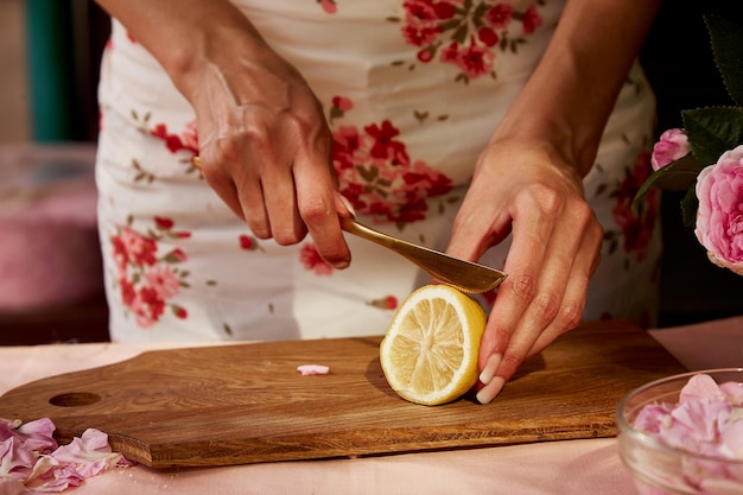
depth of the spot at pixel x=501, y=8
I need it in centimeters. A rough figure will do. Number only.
113

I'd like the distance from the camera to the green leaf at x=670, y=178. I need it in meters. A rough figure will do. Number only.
0.95

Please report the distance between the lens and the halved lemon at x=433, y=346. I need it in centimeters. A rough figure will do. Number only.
97

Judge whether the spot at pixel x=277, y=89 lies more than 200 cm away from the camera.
no

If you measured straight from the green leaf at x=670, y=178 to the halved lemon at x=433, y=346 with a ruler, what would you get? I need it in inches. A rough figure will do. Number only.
6

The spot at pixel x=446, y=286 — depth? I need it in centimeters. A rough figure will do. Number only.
98

